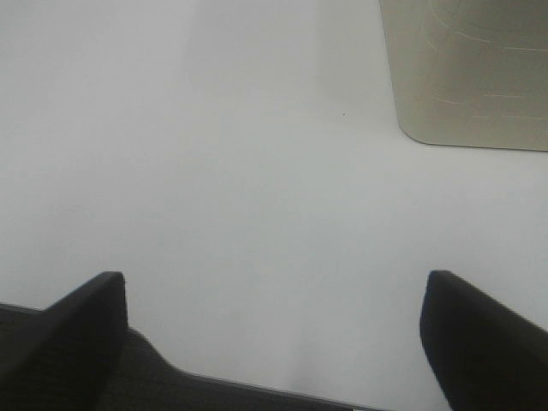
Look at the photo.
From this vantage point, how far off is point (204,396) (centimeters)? 30.4
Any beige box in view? yes
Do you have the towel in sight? no
